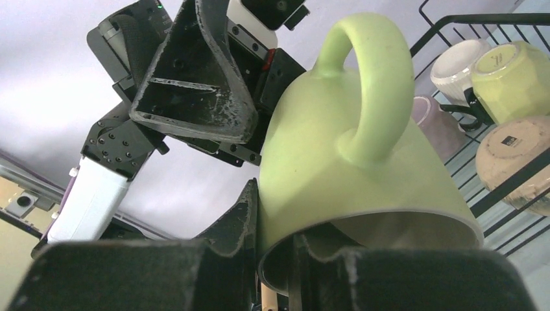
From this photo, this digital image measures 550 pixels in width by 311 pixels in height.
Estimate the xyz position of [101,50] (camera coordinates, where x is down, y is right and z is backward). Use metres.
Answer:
(-0.090, -0.149, -0.235)

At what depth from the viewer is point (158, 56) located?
0.15 metres

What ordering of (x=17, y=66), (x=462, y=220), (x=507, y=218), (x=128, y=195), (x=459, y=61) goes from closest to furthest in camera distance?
1. (x=462, y=220)
2. (x=507, y=218)
3. (x=459, y=61)
4. (x=17, y=66)
5. (x=128, y=195)

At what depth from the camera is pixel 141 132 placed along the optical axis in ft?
0.84

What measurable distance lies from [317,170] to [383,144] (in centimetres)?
2.1

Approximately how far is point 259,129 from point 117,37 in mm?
138

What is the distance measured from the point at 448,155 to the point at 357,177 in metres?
0.45

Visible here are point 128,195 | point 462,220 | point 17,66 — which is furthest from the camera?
point 128,195

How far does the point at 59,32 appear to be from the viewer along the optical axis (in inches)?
21.61

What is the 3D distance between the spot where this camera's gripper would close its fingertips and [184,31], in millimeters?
104

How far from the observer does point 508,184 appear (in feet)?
0.77

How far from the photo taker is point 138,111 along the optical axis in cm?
15.0

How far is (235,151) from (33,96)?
2.092ft

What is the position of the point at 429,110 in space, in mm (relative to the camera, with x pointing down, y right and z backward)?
(-69, 231, -421)

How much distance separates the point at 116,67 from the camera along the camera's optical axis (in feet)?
0.79

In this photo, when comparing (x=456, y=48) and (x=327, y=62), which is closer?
(x=327, y=62)

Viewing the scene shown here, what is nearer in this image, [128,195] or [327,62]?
[327,62]

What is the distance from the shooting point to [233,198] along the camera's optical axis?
0.76 m

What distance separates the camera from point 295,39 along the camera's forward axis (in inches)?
23.79

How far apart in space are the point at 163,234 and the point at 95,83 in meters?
0.42

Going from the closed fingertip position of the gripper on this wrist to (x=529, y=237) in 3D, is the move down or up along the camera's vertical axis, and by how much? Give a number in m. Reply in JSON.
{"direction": "down", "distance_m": 0.081}

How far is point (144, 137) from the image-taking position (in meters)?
0.26

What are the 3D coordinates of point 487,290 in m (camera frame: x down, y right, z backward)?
(0.015, 0.023, -0.031)

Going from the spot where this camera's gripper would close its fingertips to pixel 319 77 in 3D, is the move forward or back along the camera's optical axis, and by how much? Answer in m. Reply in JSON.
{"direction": "back", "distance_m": 0.020}

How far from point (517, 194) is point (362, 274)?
345 millimetres

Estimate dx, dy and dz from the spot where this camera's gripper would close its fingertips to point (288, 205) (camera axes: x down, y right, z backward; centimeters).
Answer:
(-0.1, 0.5, 6.0)

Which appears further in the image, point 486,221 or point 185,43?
point 486,221
